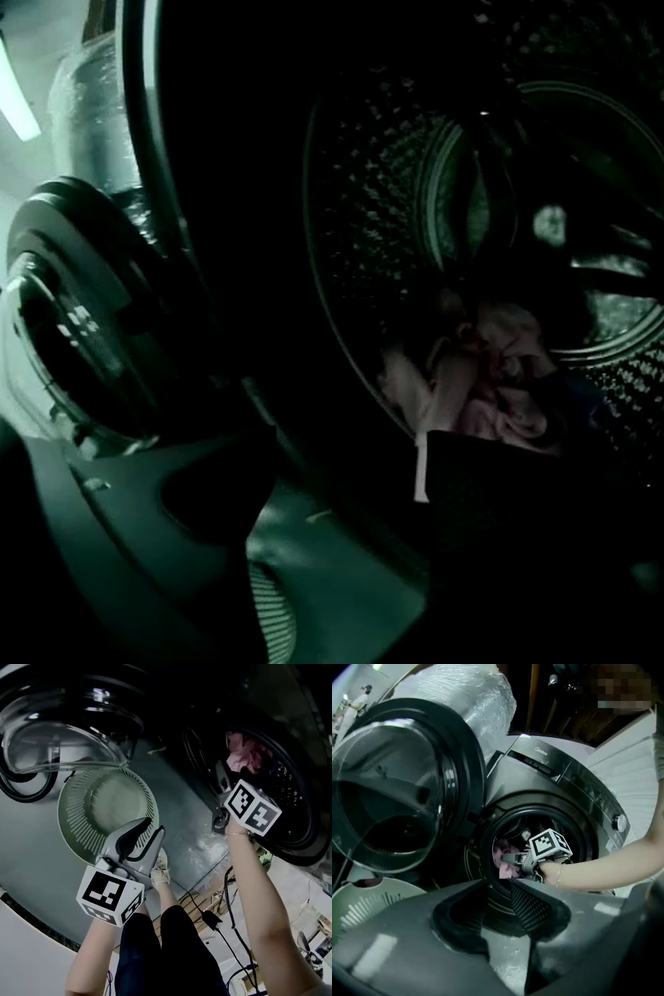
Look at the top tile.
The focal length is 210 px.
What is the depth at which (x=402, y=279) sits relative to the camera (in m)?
0.402

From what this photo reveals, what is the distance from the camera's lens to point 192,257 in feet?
0.363

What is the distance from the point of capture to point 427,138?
0.915 feet

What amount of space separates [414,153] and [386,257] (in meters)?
0.199

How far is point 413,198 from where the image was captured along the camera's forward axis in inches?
14.31

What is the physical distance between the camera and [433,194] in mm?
363

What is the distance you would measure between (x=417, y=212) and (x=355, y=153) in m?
0.213

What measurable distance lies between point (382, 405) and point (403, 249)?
321 mm

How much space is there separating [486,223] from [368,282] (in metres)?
0.246

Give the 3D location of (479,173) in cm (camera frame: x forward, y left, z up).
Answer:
(26.5, -24.9, 27.7)

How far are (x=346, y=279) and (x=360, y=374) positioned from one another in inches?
6.75

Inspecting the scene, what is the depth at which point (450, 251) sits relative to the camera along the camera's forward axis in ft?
1.324

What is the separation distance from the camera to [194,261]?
0.112 metres

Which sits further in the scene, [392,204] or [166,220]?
[392,204]

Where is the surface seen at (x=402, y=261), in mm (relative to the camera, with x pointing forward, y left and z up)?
(398, -139, 141)

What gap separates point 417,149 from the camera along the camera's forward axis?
0.292 meters

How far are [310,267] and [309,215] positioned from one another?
0.137ft

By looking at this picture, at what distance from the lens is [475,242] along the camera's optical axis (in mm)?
338

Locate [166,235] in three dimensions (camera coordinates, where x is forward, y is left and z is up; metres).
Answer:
(0.143, 0.136, 0.078)
